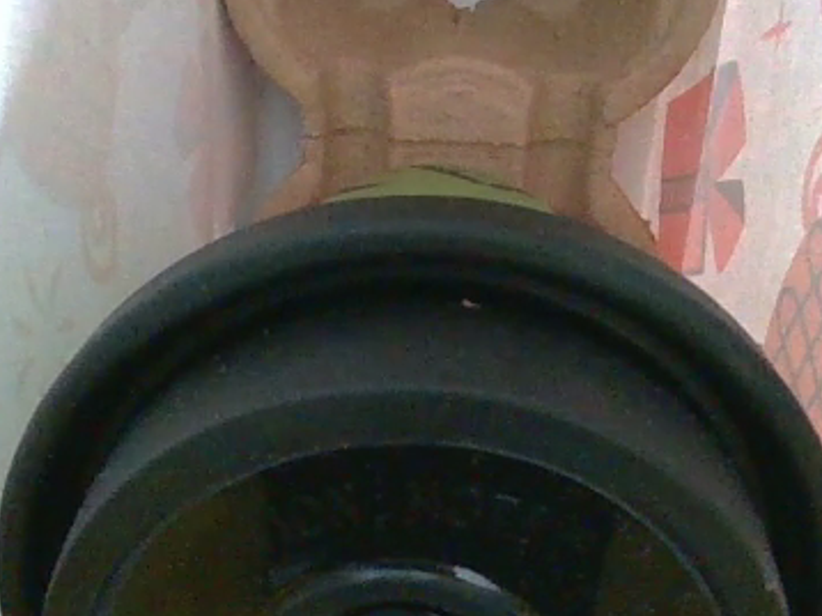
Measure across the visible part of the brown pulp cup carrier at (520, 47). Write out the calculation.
Physical span: about 9.7 cm
Endpoints: (249, 47), (694, 47)
Span in pixels = 694 - 249 = 445 px
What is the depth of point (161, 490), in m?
0.072
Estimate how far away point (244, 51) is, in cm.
21.9
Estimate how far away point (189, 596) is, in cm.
7.7
